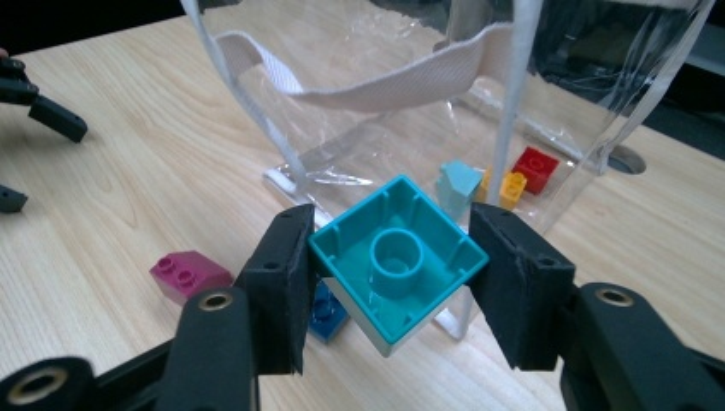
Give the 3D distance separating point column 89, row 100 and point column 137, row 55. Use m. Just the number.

0.10

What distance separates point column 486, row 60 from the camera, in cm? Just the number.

15

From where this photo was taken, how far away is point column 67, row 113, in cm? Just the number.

31

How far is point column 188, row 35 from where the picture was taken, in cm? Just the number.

48

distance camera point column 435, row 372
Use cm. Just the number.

22

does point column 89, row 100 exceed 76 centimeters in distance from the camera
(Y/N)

N

